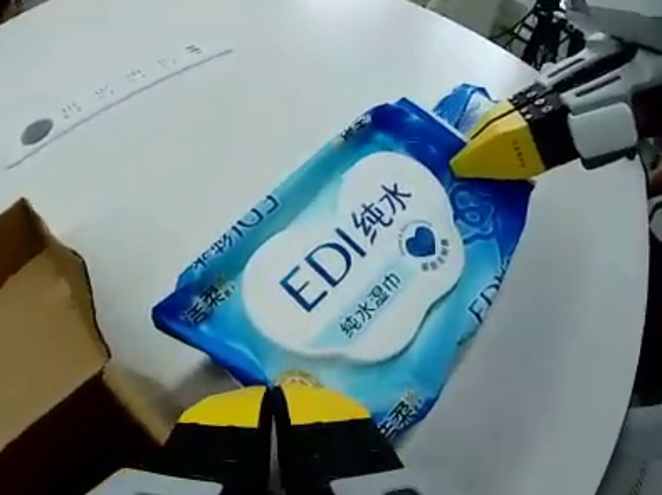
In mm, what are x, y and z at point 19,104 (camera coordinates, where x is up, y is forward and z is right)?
(170, 275, -365)

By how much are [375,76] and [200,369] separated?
35.4 cm

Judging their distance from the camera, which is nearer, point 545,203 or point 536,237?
point 536,237

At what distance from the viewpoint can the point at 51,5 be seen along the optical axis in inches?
17.97

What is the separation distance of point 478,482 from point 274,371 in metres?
0.162

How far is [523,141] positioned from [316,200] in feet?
0.327

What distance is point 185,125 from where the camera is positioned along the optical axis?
28.7 centimetres

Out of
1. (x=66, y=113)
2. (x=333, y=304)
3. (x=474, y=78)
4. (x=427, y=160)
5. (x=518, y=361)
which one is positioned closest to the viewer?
(x=333, y=304)

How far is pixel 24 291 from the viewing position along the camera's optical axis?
162 mm

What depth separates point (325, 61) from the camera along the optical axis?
1.244 ft

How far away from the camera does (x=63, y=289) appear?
0.559 ft

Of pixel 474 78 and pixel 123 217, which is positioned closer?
pixel 123 217

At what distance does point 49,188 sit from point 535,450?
1.398 feet

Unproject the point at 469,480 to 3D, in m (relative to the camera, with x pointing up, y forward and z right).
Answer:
(-0.144, 0.174, 0.092)

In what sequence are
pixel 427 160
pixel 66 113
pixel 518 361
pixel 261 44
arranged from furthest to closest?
pixel 261 44
pixel 66 113
pixel 518 361
pixel 427 160

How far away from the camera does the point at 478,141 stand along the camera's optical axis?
15.7 centimetres

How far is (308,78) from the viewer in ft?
1.160

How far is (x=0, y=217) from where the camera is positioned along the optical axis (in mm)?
149

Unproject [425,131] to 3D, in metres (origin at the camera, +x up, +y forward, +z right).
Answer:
(0.060, 0.178, 0.052)

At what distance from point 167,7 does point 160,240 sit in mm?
468

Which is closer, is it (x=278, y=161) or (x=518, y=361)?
(x=518, y=361)

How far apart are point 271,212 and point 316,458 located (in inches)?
4.13

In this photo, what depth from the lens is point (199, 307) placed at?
0.432 ft
